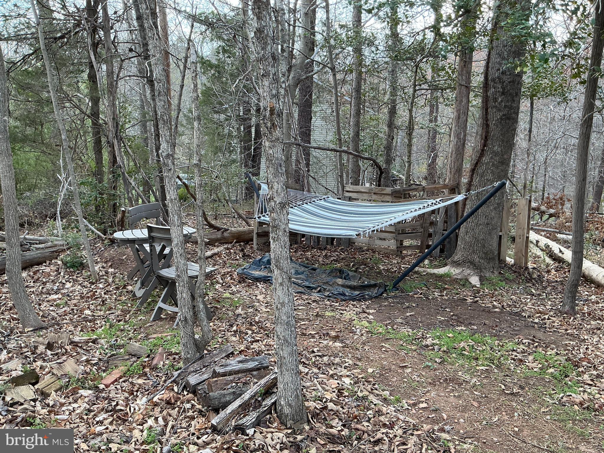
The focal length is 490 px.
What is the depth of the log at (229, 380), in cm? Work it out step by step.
Edge pixels: (206, 386), (269, 373)
Physical size ≈ 37.7 cm
Size in the image = √((269 − 206)² + (386 − 373)²) = 64 px
Depth = focal length × physical size ÷ size in the image = 490 × 37.7 ÷ 64 = 288.6 cm
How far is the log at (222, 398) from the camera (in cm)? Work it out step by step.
Edge pixels: (200, 400), (249, 388)
Physical size ≈ 27.7 cm
Size in the image = √((249 − 200)² + (400 − 388)²) = 50 px
Depth = focal length × physical size ÷ size in the image = 490 × 27.7 ÷ 50 = 271.5 cm
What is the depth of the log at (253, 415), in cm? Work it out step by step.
Edge pixels: (234, 428), (277, 396)
Physical size ≈ 28.2 cm
Size in the image = √((277 − 234)² + (428 − 396)²) = 54 px
Depth = focal length × physical size ÷ size in the image = 490 × 28.2 ÷ 54 = 255.9 cm
